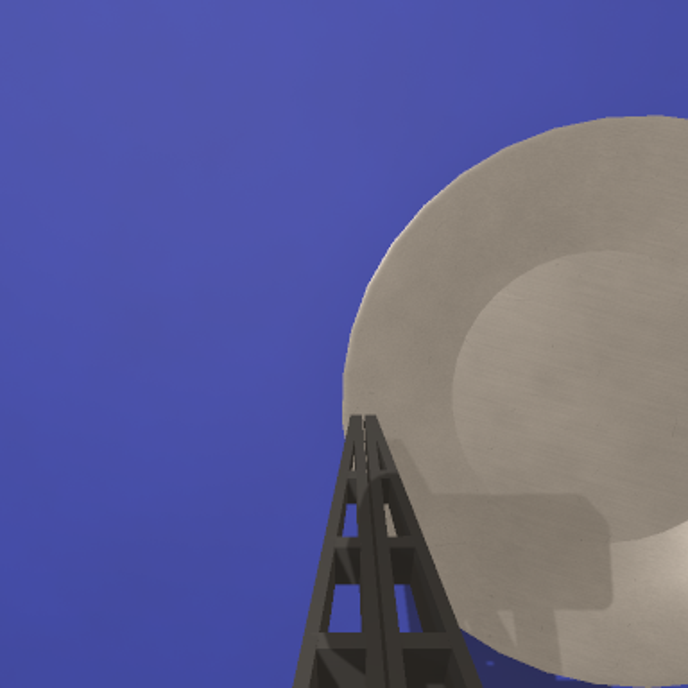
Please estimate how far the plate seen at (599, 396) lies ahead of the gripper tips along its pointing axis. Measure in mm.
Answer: 39 millimeters
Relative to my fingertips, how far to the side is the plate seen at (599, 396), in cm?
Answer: 10.1 centimeters to the right
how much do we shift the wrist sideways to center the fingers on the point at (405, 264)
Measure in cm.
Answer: 1.9 centimeters to the right
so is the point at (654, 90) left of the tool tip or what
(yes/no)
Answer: no
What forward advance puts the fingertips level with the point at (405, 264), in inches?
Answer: 2.2 inches
